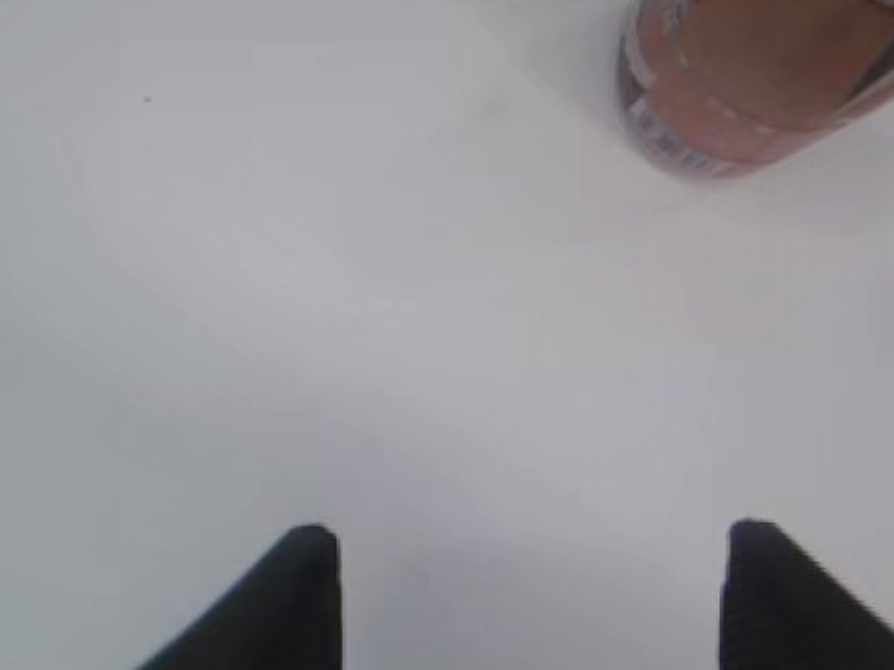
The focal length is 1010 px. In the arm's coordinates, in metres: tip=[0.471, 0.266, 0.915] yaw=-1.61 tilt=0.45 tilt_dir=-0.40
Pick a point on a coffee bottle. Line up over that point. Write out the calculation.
Coffee bottle: at (782, 27)
Where the gripper would land: (431, 482)
Error right in the image ≈ 0.057 m
Error up in the image ≈ 0.094 m
Image right, in the arm's axes = (cos(yaw), sin(yaw)) = (cos(-1.61), sin(-1.61)) = (-0.039, -0.999)
Image up, in the arm's axes = (-sin(yaw), cos(yaw)) = (0.999, -0.039)
Move = error right × image right + error up × image up = 0.057 × (-0.039, -0.999) + 0.094 × (0.999, -0.039) = (0.092, -0.061) m
Target = tip + move = (0.471, 0.266) + (0.092, -0.061) = (0.563, 0.205) m
Length of the move = √(0.092² + (-0.061)²) = 0.110 m
Lined up to begin with (within 0.02 m)? 0.110 ≥ 0.02, so no
